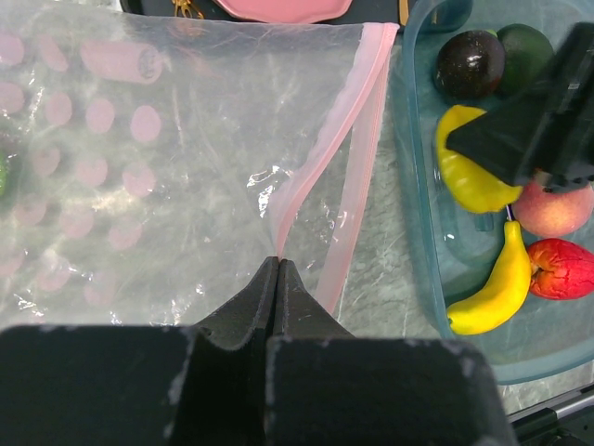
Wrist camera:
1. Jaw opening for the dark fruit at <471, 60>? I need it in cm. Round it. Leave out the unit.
6
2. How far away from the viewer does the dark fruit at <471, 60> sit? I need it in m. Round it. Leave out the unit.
0.33
